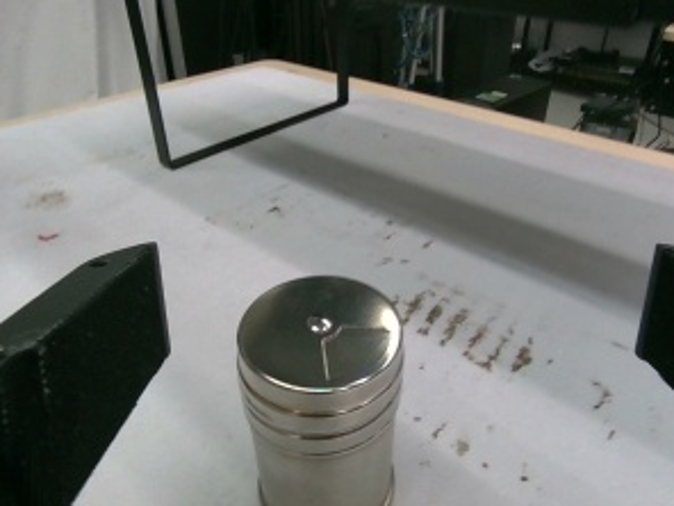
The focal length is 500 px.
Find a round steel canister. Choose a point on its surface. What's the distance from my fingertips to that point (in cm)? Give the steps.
Where the fingertips would meet: pixel (394, 268), depth ≈ 11.2 cm
Round steel canister: pixel (319, 329), depth ≈ 12.2 cm
Forward = object depth − fingertip depth = 12.2 − 11.2 = 1.0 cm
Right of the fingertips ≈ -1.7 cm
Down from the fingertips ≈ 1.6 cm
Total distance = √(forward² + right² + down²) = √(1.0² + (-1.7)² + 1.6²) = 2.5 cm
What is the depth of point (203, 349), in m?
0.221
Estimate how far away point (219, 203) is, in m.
0.333
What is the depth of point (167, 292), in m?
0.254
